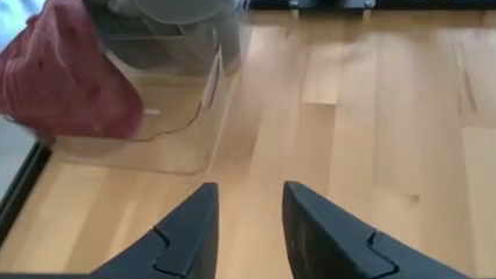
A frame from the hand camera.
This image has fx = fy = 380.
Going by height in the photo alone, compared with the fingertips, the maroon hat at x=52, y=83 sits higher.
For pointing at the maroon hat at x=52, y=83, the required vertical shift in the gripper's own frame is down.
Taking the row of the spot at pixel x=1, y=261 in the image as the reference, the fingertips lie above it.
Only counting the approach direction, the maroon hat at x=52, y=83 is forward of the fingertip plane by 33.2 centimetres.
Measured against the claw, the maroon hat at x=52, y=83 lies left.
